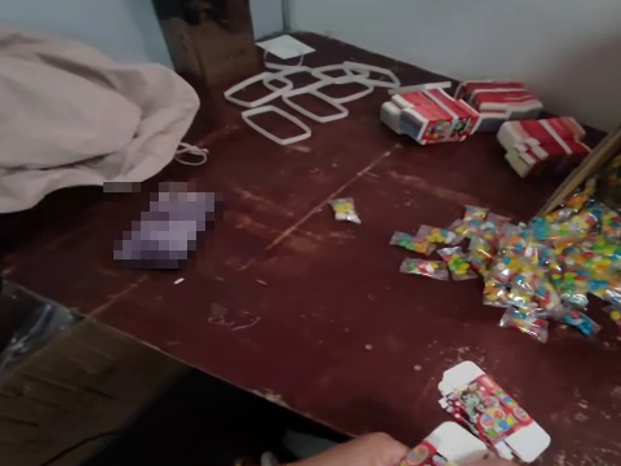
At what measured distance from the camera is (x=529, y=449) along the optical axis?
0.329 meters

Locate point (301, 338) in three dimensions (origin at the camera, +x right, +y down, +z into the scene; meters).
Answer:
(-0.011, 0.158, 0.442)

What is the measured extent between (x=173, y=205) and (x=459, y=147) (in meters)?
0.494

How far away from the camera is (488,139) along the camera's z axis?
761 mm

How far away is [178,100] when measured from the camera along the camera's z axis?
655 millimetres

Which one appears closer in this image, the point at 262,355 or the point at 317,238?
the point at 262,355

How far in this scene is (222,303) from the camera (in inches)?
19.08

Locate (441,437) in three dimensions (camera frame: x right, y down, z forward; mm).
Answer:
(94, 198, 252)

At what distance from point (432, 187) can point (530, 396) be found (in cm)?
43.8

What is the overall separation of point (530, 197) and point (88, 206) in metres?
0.642

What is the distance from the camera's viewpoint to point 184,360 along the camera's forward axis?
426 mm

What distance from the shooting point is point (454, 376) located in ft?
1.301

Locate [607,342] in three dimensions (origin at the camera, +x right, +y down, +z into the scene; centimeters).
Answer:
(37.5, 17.7, 42.8)

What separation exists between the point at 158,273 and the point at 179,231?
3.18 inches

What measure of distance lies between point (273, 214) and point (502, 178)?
397 millimetres

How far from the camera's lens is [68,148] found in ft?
1.826

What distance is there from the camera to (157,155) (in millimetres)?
632

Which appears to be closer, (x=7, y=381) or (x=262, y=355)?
(x=262, y=355)

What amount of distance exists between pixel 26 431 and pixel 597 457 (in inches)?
32.18

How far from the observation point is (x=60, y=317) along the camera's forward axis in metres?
0.698
